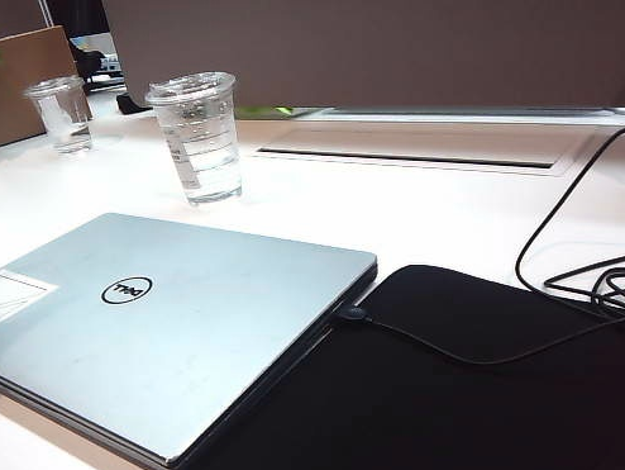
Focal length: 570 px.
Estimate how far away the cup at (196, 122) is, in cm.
60.6
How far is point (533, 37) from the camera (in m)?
0.611
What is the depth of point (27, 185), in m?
0.831
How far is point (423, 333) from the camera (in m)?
0.355
